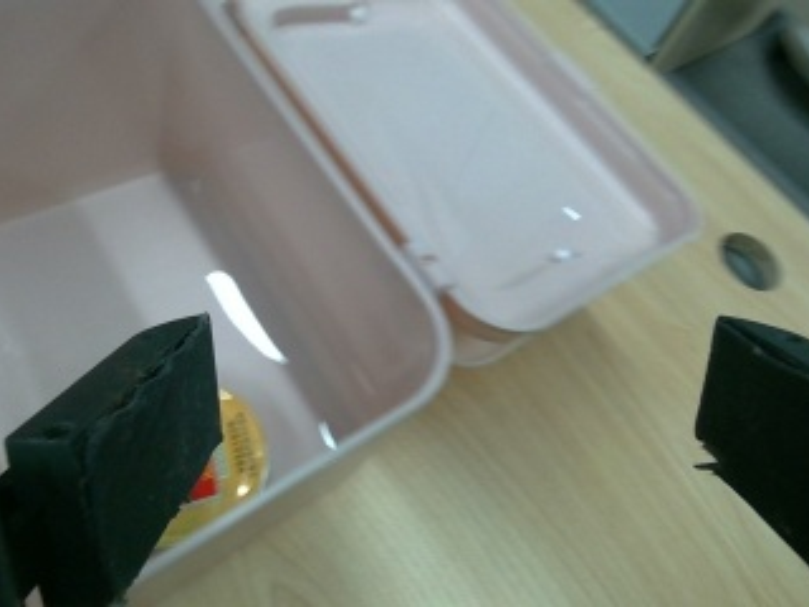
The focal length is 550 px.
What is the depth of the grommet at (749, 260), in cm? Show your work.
Physical size ≈ 4.8 cm
Edges: (726, 237), (774, 285)
Apparent size = √((774 − 726)² + (285 − 237)²) = 68 px
Distance = focal length × physical size / apparent size = 550 × 4.8 / 68 = 38.8 cm
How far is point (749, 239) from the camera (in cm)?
41.4
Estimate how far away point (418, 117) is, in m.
0.27
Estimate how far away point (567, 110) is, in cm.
28.9
